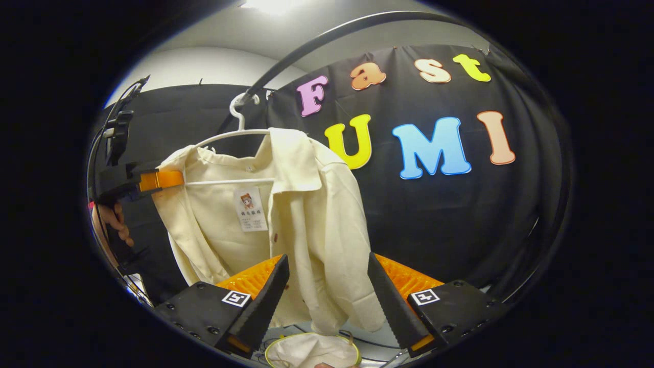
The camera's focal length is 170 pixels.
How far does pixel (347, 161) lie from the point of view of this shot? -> approx. 828 millimeters
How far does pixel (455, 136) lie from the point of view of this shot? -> approx. 509 millimeters
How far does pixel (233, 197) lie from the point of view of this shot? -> approx. 229 millimeters
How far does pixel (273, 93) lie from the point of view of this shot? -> approx. 1074 millimeters
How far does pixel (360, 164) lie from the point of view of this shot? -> approx. 789 millimeters
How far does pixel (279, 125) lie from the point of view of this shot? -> approx. 1068 millimeters
